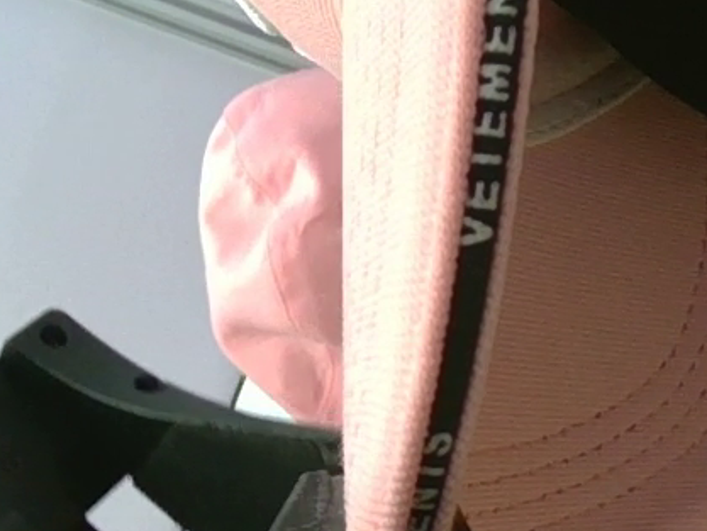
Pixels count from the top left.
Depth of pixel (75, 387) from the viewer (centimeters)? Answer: about 30.1 centimeters
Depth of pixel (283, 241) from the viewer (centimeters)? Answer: about 44.9 centimeters
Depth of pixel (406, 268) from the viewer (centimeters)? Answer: about 8.6 centimeters
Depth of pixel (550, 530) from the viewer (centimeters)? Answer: about 15.5 centimeters
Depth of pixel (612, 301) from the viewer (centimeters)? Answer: about 15.6 centimeters
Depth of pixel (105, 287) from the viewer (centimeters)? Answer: about 92.5 centimeters
